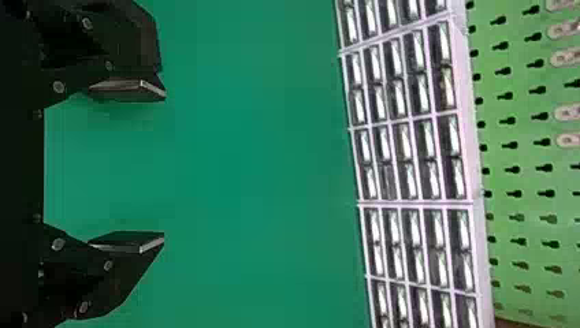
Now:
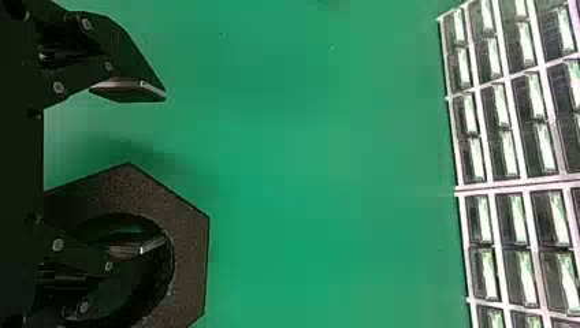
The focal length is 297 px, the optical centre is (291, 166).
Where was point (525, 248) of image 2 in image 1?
[360, 85]
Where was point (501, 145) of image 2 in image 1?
[346, 16]
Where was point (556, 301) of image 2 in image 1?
[373, 114]
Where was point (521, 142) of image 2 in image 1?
[357, 12]
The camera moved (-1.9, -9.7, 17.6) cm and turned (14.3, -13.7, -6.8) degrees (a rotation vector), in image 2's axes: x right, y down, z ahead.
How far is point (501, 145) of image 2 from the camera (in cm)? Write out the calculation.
Same point in image 1: (346, 16)
Lens distortion: small
With the camera's turn undone = (346, 16) rotated by (-14.3, 13.7, 6.8) degrees = (429, 104)
Disparity in x = 429 - 501 = -72 px
Pixels from centre = 429 - 291 = 138 px
Depth = (focal length × move right - pixels from centre × move ahead) / disparity = (297 × (-1.9) - 138 × 17.6) / (-72) = (-564.3 - 2428.8) / (-72) = -2993.1 / (-72) = 41.6 cm
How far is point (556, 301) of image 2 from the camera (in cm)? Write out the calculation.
Same point in image 1: (373, 114)
Lens distortion: small
With the camera's turn undone = (373, 114) rotated by (-14.3, 13.7, 6.8) degrees = (457, 203)
Disparity in x = 457 - 556 = -99 px
Pixels from centre = 457 - 291 = 166 px
Depth = (focal length × move right - pixels from centre × move ahead) / disparity = (297 × (-1.9) - 166 × 17.6) / (-99) = (-564.3 - 2921.6) / (-99) = -3485.9 / (-99) = 35.2 cm
